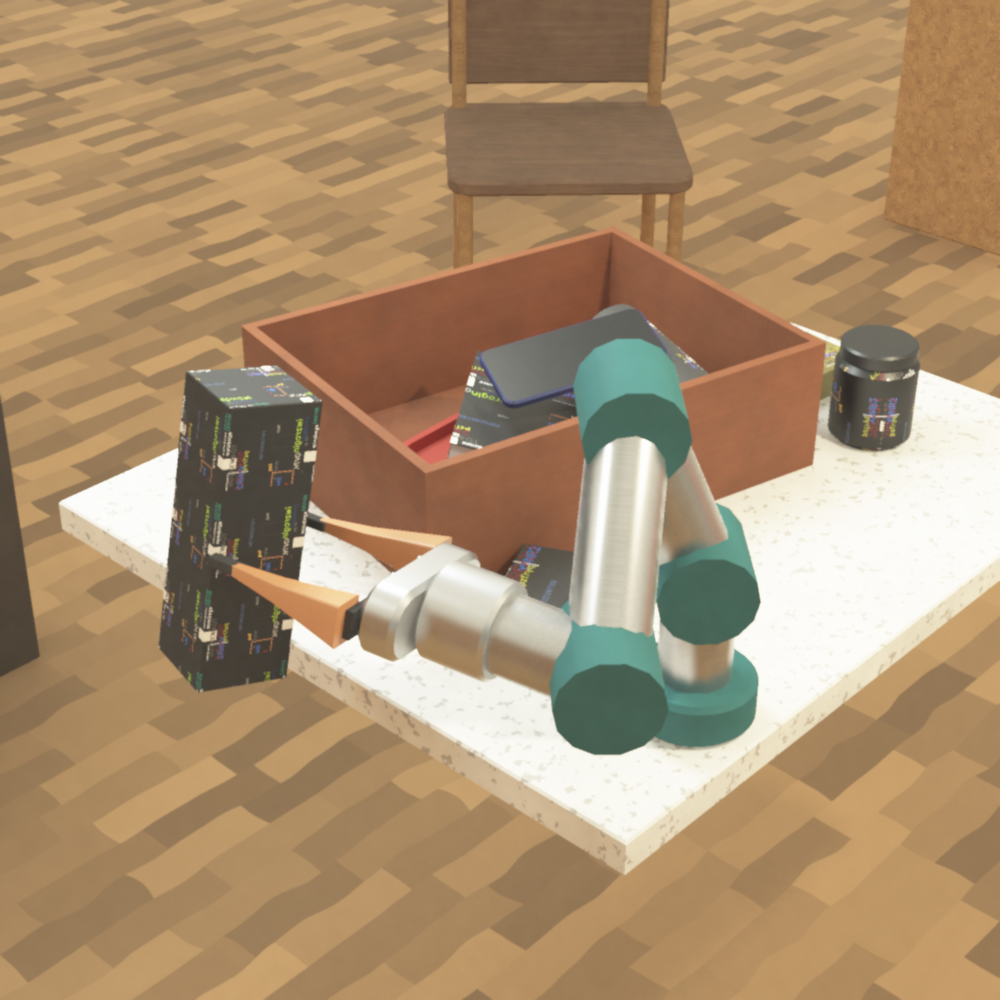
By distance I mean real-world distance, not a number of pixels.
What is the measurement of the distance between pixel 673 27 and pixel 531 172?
97.64 inches

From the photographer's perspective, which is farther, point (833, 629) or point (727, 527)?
point (833, 629)

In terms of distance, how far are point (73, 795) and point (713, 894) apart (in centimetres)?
88.2

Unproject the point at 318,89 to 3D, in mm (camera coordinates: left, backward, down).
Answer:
(498, -5075, -1126)

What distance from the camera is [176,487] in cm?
124.0

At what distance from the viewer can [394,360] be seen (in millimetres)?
1689

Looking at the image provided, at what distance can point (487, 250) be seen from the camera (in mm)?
4143

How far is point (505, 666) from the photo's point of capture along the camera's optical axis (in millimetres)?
1145

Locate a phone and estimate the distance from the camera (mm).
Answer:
[557,357], 1575 mm

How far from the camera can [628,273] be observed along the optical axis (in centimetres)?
176.7

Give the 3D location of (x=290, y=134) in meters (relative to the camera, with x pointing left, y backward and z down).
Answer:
(0.540, -4.771, -0.943)

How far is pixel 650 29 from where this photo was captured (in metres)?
3.54

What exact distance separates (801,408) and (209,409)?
1.969ft

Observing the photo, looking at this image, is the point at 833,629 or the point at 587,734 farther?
the point at 833,629

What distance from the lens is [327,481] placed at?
1.53 metres

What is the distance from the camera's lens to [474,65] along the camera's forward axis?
3.56m

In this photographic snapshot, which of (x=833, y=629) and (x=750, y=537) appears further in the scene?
(x=750, y=537)

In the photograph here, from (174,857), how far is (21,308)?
1772 mm

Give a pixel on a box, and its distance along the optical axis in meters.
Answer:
(237, 519), 1.202 meters
